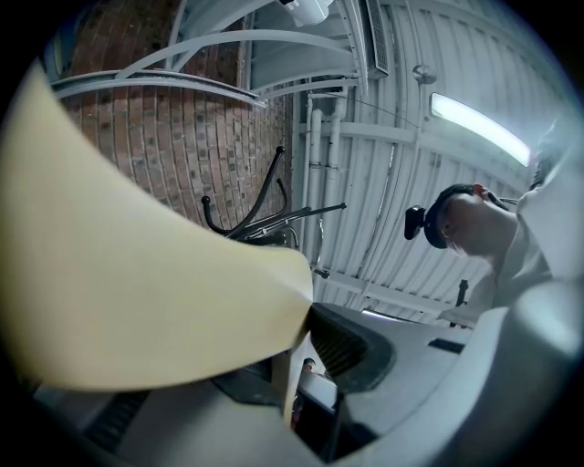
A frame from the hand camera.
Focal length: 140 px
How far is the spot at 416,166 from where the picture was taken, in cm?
108.8 cm
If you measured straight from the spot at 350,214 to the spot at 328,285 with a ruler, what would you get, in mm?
1398 mm
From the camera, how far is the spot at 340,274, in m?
2.148 m
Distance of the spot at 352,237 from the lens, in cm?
183.0 cm
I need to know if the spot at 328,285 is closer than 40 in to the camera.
No
